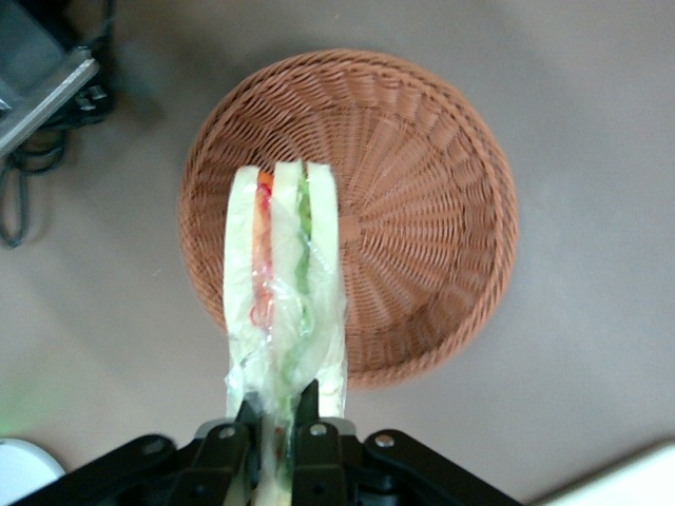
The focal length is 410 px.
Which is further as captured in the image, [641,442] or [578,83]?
[641,442]

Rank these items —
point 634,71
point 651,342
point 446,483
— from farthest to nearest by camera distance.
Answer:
point 651,342 → point 634,71 → point 446,483

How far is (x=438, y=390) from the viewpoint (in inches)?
17.05

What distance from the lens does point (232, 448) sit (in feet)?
0.352

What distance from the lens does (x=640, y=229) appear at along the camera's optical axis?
1.179 ft

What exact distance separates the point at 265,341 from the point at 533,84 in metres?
0.327

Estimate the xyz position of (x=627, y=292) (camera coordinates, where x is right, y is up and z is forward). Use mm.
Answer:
(265, -31, 375)

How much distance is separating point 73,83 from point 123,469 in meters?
0.352

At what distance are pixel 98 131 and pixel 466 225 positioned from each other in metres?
0.381

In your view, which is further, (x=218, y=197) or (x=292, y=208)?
(x=218, y=197)

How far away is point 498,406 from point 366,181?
27.1 centimetres

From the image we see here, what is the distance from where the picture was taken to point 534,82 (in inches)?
13.52

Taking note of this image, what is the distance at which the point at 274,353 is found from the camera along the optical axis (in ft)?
0.466

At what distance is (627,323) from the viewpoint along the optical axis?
15.06 inches

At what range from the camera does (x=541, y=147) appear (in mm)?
355

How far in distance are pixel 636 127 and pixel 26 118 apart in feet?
1.680

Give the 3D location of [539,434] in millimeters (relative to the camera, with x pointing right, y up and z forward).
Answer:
(209, -186, 427)

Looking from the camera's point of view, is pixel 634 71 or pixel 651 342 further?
pixel 651 342

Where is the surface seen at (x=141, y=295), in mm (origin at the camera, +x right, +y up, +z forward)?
(-226, -42, 464)

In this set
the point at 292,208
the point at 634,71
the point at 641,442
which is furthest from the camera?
the point at 641,442

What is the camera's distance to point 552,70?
33.9 cm

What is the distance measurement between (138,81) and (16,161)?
16.2 centimetres

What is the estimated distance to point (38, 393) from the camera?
528 millimetres
